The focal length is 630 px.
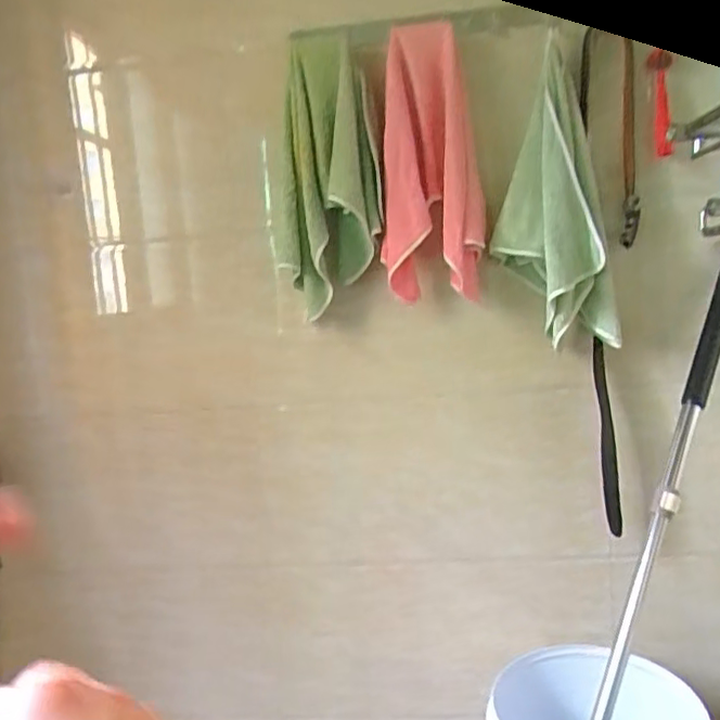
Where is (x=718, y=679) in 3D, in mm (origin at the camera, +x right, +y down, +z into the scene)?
(599, 534, 1050)

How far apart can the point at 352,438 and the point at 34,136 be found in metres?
0.731

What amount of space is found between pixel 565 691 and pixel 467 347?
0.590 m

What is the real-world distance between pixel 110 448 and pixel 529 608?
79.4cm

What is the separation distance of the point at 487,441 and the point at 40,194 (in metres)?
0.870

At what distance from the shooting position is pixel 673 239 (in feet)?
3.337

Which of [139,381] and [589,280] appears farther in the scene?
[139,381]

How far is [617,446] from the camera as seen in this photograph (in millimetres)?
1050

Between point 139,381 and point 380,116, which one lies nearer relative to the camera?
point 380,116

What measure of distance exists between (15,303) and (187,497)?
45.5cm

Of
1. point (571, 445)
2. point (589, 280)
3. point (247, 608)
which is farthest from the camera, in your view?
point (247, 608)

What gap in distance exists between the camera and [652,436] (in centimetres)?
106.0

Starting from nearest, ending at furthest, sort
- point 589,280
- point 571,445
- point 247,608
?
point 589,280, point 571,445, point 247,608

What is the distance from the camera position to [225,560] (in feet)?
3.781

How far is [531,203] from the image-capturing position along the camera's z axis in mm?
954

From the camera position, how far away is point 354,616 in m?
1.131

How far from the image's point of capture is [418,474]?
107.6cm

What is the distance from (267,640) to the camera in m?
1.154

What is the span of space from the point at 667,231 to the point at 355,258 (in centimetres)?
50.7

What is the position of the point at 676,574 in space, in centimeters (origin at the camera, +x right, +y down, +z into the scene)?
(53.1, 36.0, 105.5)

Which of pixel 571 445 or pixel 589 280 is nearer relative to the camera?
pixel 589 280

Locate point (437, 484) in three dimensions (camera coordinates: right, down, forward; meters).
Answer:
(0.133, 0.213, 1.077)

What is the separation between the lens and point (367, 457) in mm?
1077
